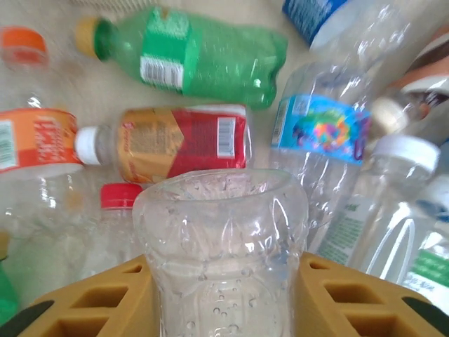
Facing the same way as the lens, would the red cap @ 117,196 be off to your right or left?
left
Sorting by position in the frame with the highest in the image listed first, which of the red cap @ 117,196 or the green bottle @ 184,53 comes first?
the green bottle
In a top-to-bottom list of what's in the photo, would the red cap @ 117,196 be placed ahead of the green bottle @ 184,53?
no
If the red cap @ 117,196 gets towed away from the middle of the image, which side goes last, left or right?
right
